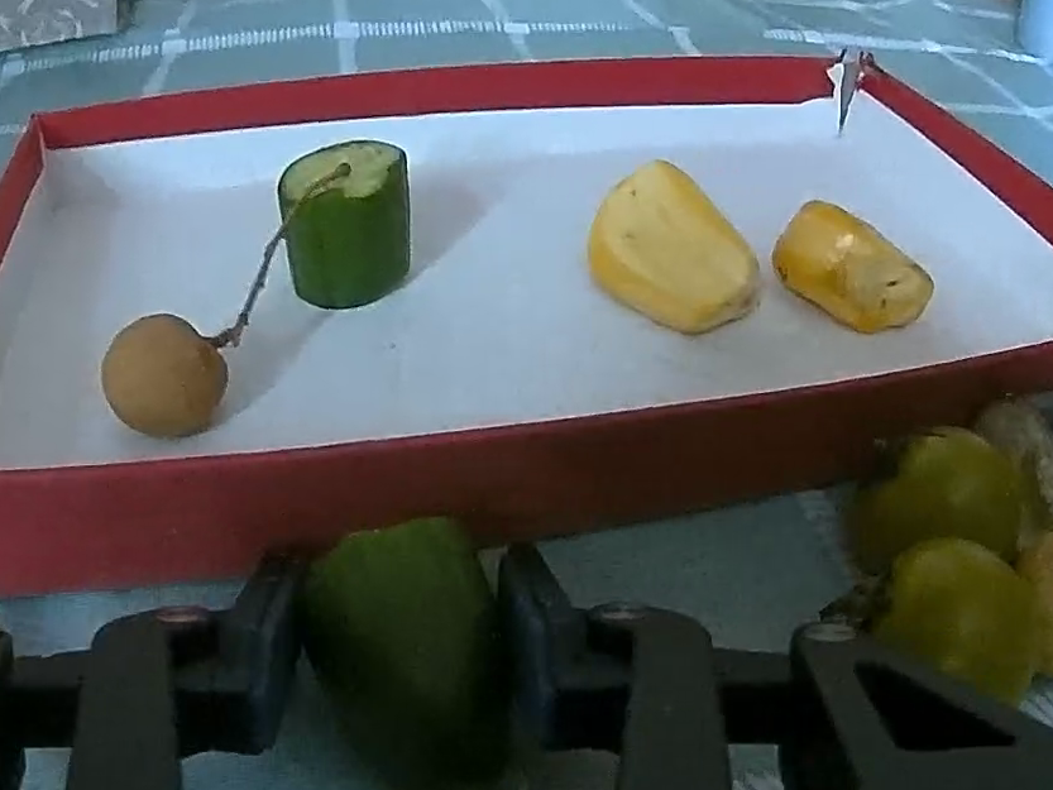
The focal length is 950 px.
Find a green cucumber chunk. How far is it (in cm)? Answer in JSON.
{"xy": [349, 235], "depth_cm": 23.7}
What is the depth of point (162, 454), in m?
0.21
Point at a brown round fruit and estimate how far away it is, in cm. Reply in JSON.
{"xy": [159, 372], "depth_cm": 19.9}
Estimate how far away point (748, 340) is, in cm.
24.4
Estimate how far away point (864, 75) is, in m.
0.34
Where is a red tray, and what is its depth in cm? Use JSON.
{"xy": [125, 515], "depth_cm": 16.1}
